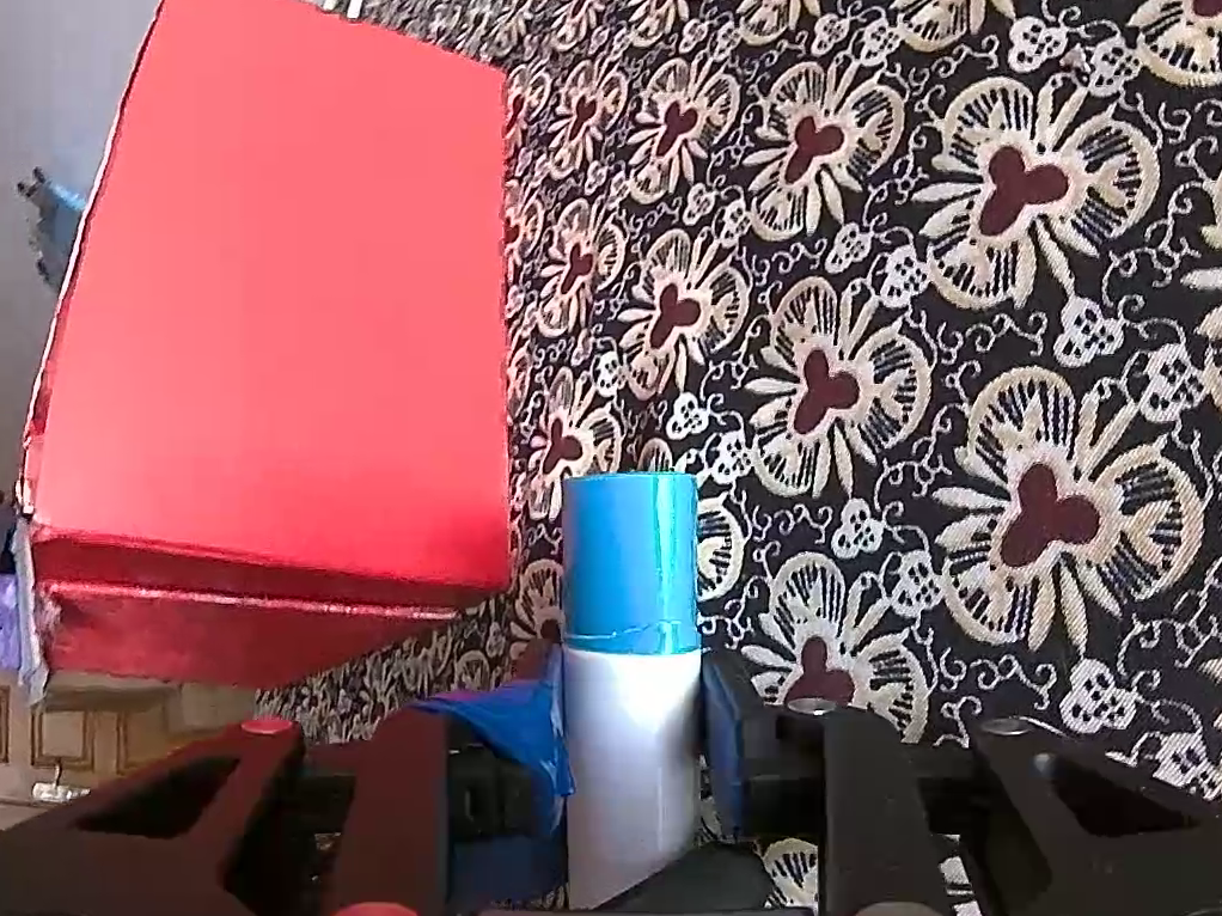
Operator: Up or down: where is the blue cap seen at <629, 523> in the image relative to the patterned cloth seen at <1061, 107>?
Robot: down
Operator: Would a person carrying the blue cap seen at <629, 523> over to the patterned cloth seen at <1061, 107> have to move it toward the right or the left side of the photo?
Robot: right
